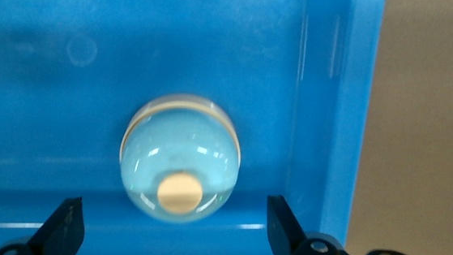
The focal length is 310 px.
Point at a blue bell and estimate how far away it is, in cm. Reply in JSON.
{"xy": [179, 157], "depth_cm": 13.9}
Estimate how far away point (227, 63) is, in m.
0.164
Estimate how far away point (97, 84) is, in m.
0.168
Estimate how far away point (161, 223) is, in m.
0.188
